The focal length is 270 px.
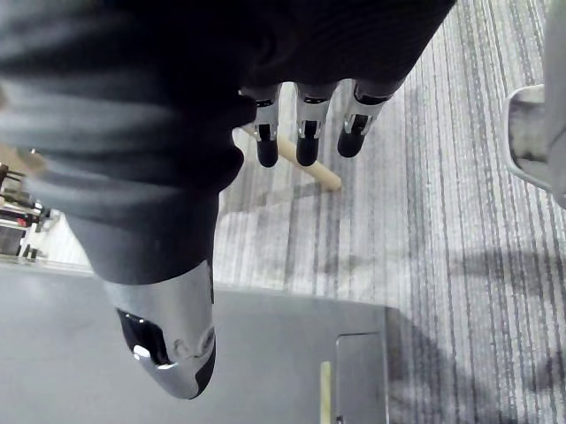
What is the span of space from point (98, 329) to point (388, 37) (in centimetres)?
16.7

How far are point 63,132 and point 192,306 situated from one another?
0.045 m

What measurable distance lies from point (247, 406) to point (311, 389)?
7.3cm

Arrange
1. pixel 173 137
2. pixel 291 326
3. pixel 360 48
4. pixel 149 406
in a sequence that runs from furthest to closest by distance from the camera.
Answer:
pixel 291 326
pixel 149 406
pixel 360 48
pixel 173 137

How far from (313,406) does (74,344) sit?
0.195 m

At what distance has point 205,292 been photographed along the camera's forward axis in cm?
6.9

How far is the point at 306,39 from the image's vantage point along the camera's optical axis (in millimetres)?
64

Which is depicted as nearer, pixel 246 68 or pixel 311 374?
pixel 246 68

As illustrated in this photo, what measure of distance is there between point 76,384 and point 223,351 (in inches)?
3.24

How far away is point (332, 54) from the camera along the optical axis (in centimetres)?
7.2

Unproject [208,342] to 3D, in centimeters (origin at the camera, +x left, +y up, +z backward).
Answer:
(1.9, -3.4, -7.6)

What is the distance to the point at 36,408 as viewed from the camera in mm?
110

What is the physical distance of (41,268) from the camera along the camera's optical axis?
12.4cm

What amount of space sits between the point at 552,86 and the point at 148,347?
14.6 cm

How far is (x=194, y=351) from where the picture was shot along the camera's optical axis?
0.234 ft

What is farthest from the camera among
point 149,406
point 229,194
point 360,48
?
point 229,194

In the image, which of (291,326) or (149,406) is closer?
(149,406)

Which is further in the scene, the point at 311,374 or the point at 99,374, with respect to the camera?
the point at 311,374

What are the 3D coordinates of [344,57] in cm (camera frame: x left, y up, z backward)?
(-1.9, 4.6, -7.5)

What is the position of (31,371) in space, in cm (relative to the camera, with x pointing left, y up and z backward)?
(10.4, -6.4, -11.1)

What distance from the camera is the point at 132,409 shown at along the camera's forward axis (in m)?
0.136

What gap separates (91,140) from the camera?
4.6 centimetres

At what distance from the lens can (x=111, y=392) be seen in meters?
0.131
